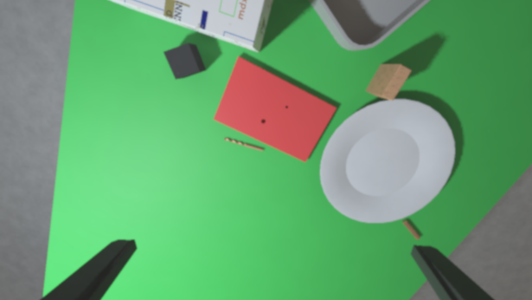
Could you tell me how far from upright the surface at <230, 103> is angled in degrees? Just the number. 90
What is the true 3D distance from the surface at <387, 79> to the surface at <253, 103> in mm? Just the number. 174
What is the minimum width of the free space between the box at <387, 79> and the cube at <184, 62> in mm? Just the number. 222
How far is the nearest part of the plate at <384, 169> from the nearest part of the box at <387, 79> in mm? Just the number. 6
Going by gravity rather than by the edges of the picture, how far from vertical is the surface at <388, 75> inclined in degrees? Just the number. 1
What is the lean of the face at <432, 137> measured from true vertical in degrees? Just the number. 71
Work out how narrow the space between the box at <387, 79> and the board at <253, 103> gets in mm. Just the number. 46
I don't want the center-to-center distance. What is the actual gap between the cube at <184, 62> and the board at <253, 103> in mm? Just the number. 33
